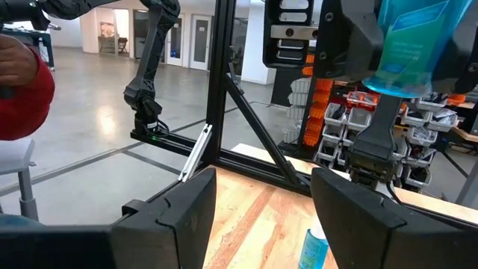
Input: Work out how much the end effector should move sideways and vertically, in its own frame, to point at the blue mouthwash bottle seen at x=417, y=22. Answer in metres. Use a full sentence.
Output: The alignment correction needed for the blue mouthwash bottle seen at x=417, y=22 in the tool frame is 0.075 metres to the right and 0.066 metres up.
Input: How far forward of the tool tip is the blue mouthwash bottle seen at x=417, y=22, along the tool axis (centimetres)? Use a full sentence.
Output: The blue mouthwash bottle seen at x=417, y=22 lies ahead of the gripper tips, along the gripper axis, by 3.3 centimetres.
